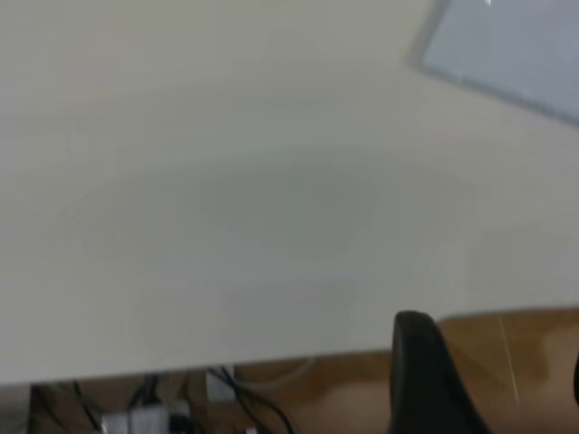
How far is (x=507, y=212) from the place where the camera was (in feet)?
1.686

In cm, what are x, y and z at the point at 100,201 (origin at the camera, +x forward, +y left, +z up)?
(52.5, 18.3, 2.1)

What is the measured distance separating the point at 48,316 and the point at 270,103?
0.939 ft

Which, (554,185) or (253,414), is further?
(253,414)

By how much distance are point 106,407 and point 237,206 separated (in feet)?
3.403

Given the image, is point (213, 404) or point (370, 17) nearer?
point (370, 17)

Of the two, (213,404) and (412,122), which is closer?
(412,122)

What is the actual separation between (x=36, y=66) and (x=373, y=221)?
0.377m

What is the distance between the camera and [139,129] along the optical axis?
54.8cm

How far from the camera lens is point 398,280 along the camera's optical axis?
49.6cm

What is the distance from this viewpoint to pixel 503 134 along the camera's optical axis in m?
0.541

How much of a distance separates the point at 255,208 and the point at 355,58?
0.193m

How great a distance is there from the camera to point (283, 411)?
1.332 metres

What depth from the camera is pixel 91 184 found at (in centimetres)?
53.0

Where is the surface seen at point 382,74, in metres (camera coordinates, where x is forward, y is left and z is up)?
(0.567, -0.088, 0.152)

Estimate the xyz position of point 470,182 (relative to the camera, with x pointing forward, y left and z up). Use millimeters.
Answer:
(525, -165, 39)

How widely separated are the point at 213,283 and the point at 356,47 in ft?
0.937

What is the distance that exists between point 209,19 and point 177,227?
0.233m

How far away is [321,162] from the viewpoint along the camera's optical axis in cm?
53.6

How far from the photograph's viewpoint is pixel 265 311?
0.490 metres

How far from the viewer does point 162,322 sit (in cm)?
48.9
